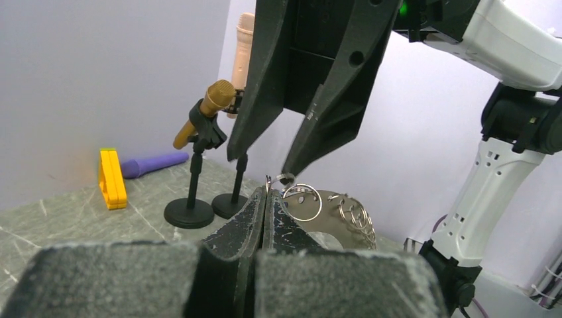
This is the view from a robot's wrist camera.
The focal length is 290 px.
The point at (x=408, y=209) and the point at (x=267, y=211): which is further from the camera?
(a) the point at (x=267, y=211)
(b) the point at (x=408, y=209)
(b)
66 inches — is the point at (x=166, y=134) closer than that to the camera?
(a) Yes
(b) No
(a)
Need to know if the point at (x=160, y=28) is further from the camera than the point at (x=325, y=90).
(a) No
(b) Yes
(b)
does the point at (x=173, y=107) sit closer to the lens than the point at (x=441, y=131) does
(a) Yes
(b) No
(b)
